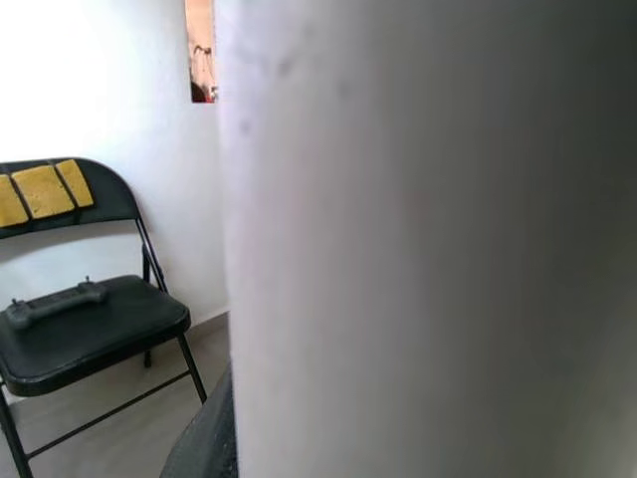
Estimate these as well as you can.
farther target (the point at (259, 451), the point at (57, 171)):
the point at (57, 171)
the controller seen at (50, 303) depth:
35.0 inches
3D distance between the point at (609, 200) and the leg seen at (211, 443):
2.3 inches
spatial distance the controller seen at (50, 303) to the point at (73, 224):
7.5 inches
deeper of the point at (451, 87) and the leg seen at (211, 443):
the leg seen at (211, 443)
